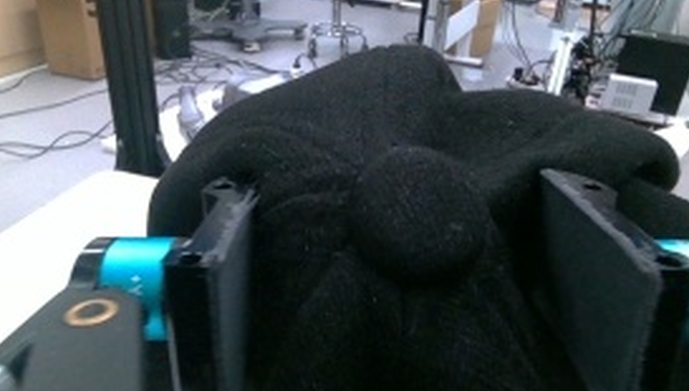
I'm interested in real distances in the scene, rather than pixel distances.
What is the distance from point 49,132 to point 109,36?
3.802 ft

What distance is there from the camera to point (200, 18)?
3.651 meters

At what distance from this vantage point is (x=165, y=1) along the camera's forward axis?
2.948m

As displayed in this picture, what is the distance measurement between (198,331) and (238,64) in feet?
10.383

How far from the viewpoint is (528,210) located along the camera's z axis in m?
0.110

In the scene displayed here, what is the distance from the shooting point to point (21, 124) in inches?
87.67

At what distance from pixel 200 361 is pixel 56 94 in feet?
9.324

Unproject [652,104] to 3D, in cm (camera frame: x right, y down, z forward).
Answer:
(144.5, -42.7, 253.8)

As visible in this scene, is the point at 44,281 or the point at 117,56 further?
the point at 117,56

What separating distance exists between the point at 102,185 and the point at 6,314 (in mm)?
235

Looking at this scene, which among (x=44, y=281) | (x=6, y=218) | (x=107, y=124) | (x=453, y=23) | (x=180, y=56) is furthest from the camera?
(x=180, y=56)

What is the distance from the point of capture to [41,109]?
7.800 ft

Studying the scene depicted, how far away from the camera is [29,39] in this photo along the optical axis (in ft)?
9.156

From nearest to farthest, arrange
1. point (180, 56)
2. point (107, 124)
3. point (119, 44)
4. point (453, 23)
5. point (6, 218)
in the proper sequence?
point (119, 44) → point (6, 218) → point (107, 124) → point (453, 23) → point (180, 56)

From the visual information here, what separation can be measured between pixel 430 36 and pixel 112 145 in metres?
1.378

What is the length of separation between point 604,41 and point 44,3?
9.107 feet

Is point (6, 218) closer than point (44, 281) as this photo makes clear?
No

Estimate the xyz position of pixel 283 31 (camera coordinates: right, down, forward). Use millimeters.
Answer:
(-405, -1105, 3671)

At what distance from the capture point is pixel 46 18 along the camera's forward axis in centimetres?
268.8

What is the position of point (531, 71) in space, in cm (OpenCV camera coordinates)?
(98.9, -65.5, 287.5)

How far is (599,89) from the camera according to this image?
258.1 centimetres

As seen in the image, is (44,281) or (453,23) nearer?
(44,281)

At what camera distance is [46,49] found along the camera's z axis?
2.784m
